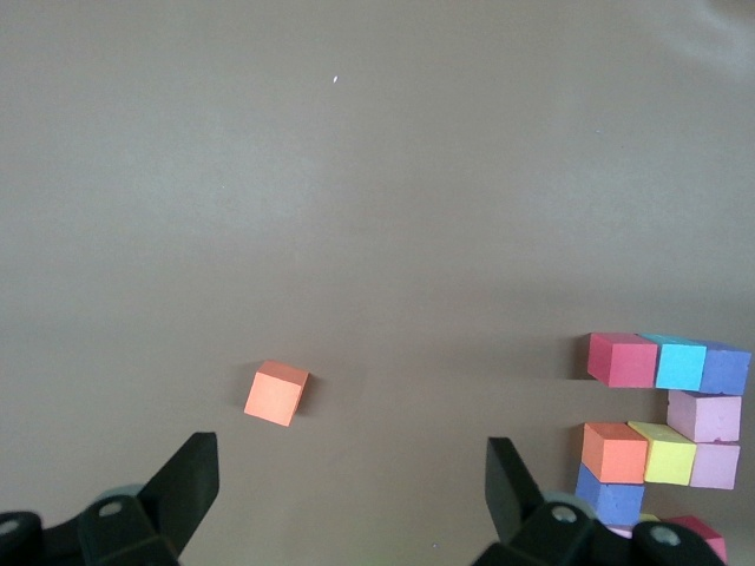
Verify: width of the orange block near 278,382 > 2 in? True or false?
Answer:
true
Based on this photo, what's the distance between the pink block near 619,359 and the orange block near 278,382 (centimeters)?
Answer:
44.3 cm
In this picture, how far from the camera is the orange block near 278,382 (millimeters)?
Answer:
596 mm
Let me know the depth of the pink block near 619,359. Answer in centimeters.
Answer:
58.7 cm
